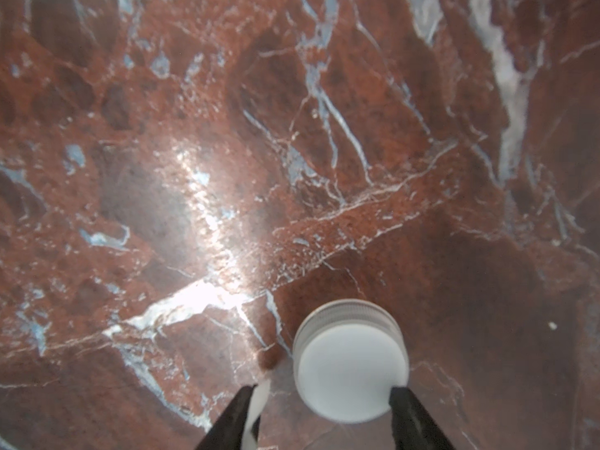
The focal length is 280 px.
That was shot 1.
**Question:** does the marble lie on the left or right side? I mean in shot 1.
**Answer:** Left.

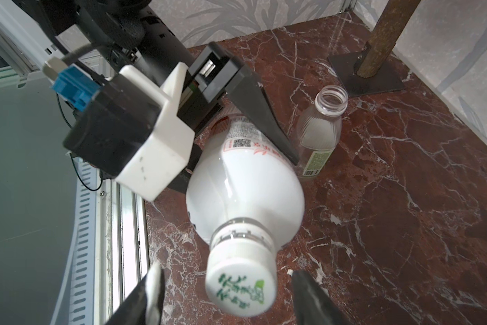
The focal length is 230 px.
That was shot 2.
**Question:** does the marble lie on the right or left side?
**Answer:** Right.

